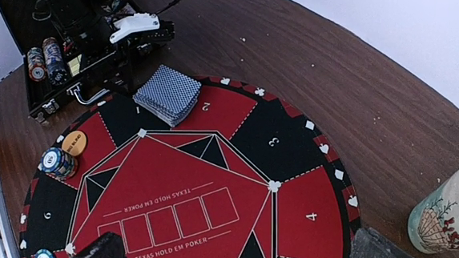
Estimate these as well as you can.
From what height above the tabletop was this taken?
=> around 0.333 m
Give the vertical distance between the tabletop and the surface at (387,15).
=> around 0.073 m
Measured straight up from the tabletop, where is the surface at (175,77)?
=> around 0.035 m
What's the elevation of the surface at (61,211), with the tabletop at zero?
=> around 0.000 m
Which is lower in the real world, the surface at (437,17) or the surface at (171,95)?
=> the surface at (171,95)
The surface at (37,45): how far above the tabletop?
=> around 0.036 m
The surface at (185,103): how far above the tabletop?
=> around 0.030 m
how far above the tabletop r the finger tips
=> around 0.227 m
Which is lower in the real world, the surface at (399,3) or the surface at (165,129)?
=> the surface at (165,129)
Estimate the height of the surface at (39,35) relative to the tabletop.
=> around 0.050 m
